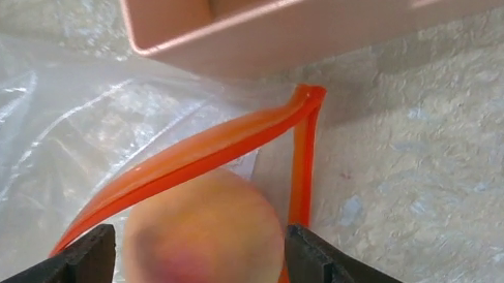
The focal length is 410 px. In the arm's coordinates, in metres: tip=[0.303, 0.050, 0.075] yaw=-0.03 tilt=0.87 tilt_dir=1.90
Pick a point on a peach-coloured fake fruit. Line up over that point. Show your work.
Peach-coloured fake fruit: pixel (204, 246)
Going straight down, the gripper lands at: (212, 226)
Gap right in the picture: about -0.003 m
Gap up in the picture: about -0.008 m
Picture right, in the arm's axes = (cos(yaw), sin(yaw)) = (cos(-0.03), sin(-0.03)) = (1.000, -0.030)
Picture up, in the arm's axes = (-sin(yaw), cos(yaw)) = (0.030, 1.000)
Move = gap right * picture right + gap up * picture up = -0.003 * (1.000, -0.030) + (-0.008) * (0.030, 1.000) = (-0.003, -0.008) m
New position = tip + move = (0.303, 0.050) + (-0.003, -0.008) = (0.300, 0.042) m
Distance to move = sqrt((-0.003)^2 + (-0.008)^2) = 0.009 m
Lined up to begin with (within 0.02 m)? 0.009 < 0.02, so yes
